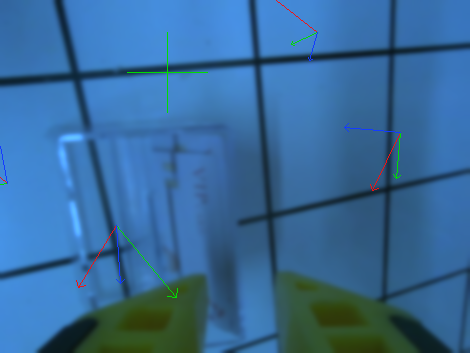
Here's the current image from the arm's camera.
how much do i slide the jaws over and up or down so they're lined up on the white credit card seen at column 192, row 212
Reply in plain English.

Approximately 2.1 cm to the left and 0.1 cm up.

